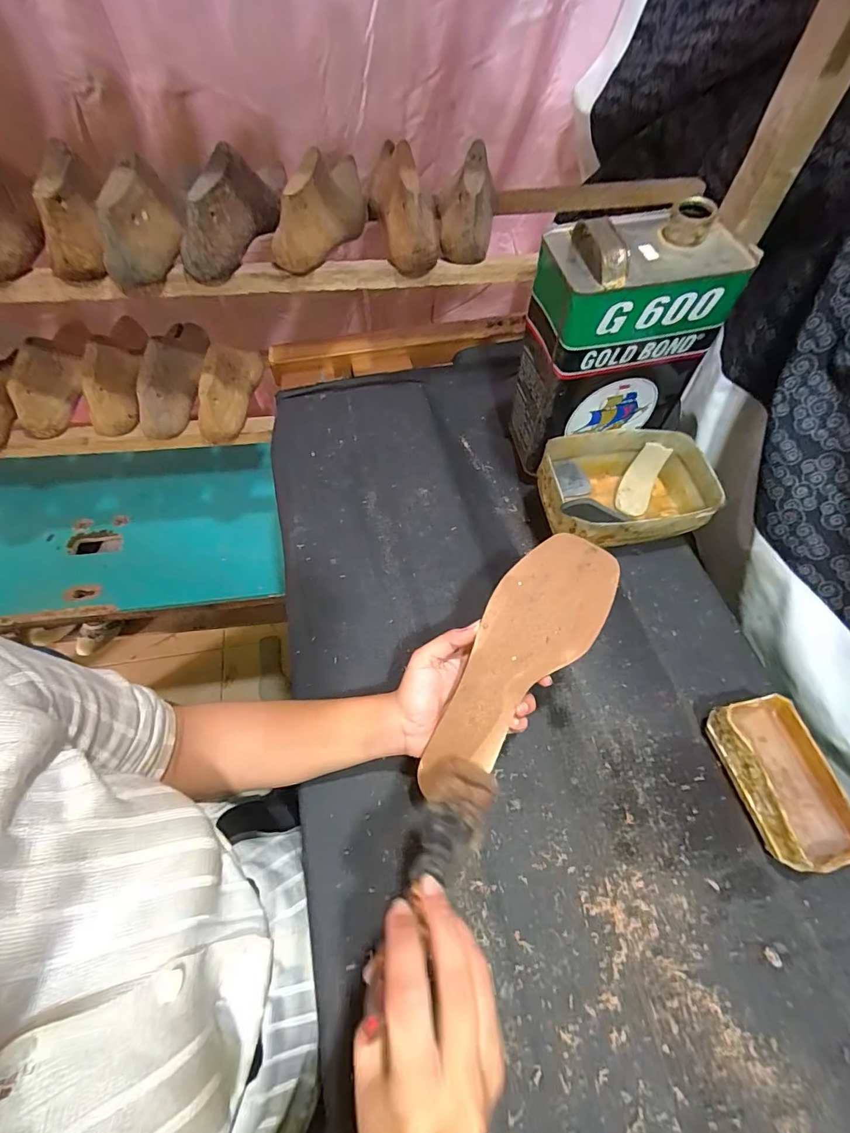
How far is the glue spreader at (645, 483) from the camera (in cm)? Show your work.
Opposite edges: (658, 442), (624, 514)
Physical span ≈ 9.7 cm
Apparent span = √((658 - 624)² + (514 - 442)²) = 80 px
Focal length ≈ 450 px
Depth = focal length · physical span / apparent span = 450 · 9.7 / 80 = 54.6 cm
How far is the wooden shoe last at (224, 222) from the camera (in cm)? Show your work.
Opposite edges: (266, 183), (184, 272)
Physical span ≈ 12.6 cm
Apparent span = √((266 - 184)² + (272 - 183)²) = 121 px
Depth = focal length · physical span / apparent span = 450 · 12.6 / 121 = 46.9 cm
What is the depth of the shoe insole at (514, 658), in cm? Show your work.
Opposite edges: (591, 543), (424, 796)
Physical span ≈ 23.7 cm
Apparent span = √((591 - 424)² + (796 - 543)²) = 303 px
Depth = focal length · physical span / apparent span = 450 · 23.7 / 303 = 35.2 cm
